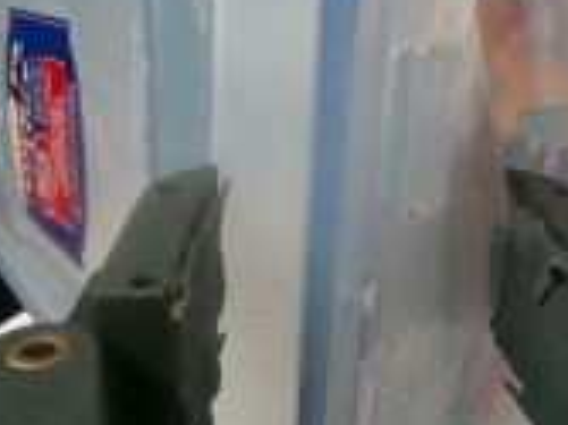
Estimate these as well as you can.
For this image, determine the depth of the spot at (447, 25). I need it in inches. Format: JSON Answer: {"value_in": 3.2}
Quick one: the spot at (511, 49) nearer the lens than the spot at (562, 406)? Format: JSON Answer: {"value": false}
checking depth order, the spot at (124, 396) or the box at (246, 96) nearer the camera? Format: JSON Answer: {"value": "spot at (124, 396)"}
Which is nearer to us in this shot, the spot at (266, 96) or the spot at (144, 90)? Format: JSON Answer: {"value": "spot at (266, 96)"}
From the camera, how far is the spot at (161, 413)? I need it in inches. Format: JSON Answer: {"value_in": 2.9}
